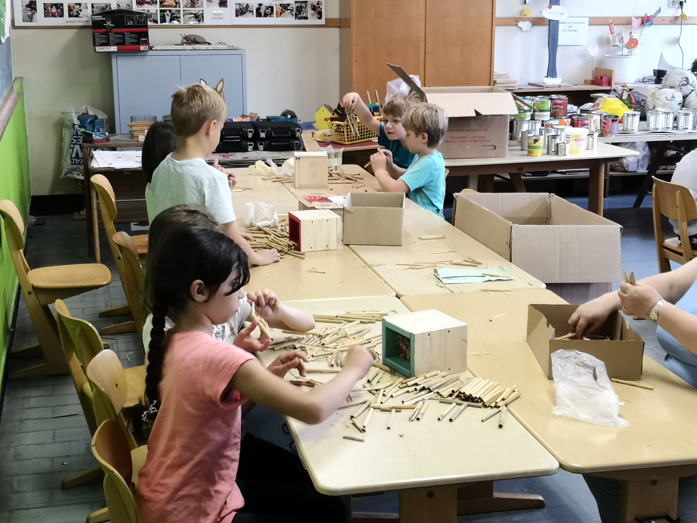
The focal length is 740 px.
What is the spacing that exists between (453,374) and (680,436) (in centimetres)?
53

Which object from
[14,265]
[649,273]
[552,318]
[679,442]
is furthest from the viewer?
[649,273]

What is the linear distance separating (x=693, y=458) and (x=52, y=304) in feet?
12.4

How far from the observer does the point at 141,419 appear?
2289 mm

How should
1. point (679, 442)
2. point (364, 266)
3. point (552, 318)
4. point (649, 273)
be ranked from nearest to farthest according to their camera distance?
point (679, 442) → point (552, 318) → point (364, 266) → point (649, 273)

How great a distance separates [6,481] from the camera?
8.87 ft

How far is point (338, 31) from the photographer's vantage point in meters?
6.95

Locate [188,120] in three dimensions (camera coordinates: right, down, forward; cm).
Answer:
(-60, -53, 277)

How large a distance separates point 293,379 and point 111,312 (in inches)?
110

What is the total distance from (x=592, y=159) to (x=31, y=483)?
4.06 m

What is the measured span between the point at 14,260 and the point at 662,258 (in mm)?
3442

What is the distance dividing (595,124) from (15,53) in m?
4.89

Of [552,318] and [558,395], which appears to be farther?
[552,318]

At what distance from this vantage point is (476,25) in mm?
6645

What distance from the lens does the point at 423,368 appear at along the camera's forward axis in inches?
71.1

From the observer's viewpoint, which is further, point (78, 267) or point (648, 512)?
point (78, 267)

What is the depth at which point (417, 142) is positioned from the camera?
363 cm

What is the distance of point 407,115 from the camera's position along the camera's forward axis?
3635 mm

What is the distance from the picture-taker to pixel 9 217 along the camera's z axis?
9.98 feet

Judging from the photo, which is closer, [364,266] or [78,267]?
[364,266]

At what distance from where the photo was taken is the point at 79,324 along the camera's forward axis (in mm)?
1919

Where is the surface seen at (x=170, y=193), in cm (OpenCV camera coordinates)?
(-67, -26, 276)

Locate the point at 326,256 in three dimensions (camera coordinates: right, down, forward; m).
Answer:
(-0.08, -0.02, 2.85)
